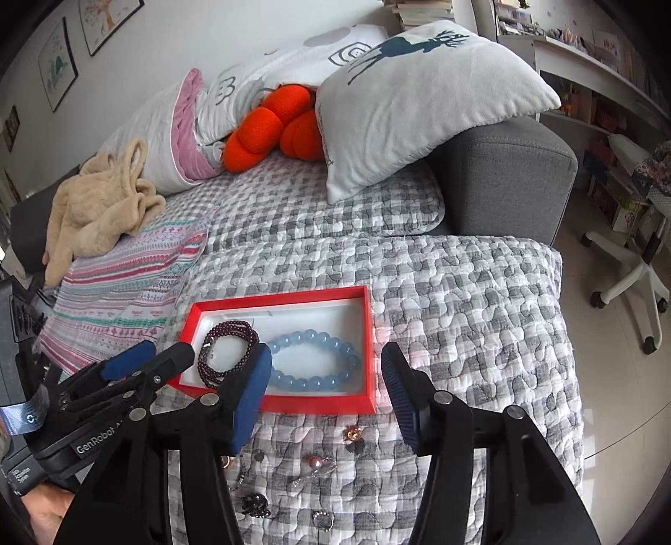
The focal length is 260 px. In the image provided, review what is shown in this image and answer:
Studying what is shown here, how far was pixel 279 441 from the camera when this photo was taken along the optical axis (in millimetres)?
191

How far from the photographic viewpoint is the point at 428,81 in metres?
0.24

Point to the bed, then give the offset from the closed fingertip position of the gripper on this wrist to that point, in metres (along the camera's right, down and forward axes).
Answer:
(461,293), offset (0.138, -0.026, 0.113)

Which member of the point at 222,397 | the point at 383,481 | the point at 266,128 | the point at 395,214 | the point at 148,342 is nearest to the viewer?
the point at 222,397

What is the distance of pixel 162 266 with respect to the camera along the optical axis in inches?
20.00

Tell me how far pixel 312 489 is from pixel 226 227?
1.519 feet

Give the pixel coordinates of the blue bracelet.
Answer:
[312,360]

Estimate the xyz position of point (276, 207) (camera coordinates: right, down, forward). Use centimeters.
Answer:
(-9.8, -14.3, 46.6)

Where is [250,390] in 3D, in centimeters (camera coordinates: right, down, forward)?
(-2.9, 4.0, 8.8)

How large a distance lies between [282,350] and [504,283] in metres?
0.24

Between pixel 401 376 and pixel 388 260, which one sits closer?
pixel 401 376

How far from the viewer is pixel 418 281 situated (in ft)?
0.87

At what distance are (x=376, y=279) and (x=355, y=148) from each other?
0.20m

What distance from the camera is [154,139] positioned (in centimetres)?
65.4

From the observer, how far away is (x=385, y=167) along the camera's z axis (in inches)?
13.67

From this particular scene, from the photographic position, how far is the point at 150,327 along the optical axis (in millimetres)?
373

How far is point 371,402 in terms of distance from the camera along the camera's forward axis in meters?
0.16

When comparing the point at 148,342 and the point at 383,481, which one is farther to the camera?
the point at 148,342

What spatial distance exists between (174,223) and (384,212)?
562mm

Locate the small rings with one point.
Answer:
(323, 519)
